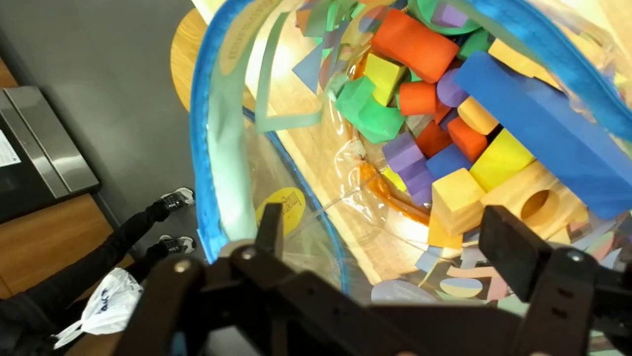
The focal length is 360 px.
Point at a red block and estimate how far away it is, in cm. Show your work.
Location: (414, 44)
Opposite edges: (380, 26), (447, 67)
Apparent size = sqrt((447 - 380)^2 + (67 - 26)^2) = 79 px
True size ≈ 7.6 cm
Distance = focal length * true size / apparent size = 360 * 7.6 / 79 = 34.6 cm
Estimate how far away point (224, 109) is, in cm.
28.2
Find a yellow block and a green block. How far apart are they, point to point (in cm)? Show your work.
Yellow block: pixel (500, 157), depth ≈ 33.7 cm
Green block: pixel (370, 111), depth ≈ 43.4 cm
Difference across the image ≈ 12.3 cm
Depth difference = 43.4 - 33.7 = 9.7 cm
Total distance = sqrt(difference across the image^2 + depth difference^2) = sqrt(12.3^2 + 9.7^2) = 15.7 cm
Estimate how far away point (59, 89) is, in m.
2.323
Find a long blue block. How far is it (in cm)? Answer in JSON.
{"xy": [542, 129], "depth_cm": 28.6}
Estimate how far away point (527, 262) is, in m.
0.126
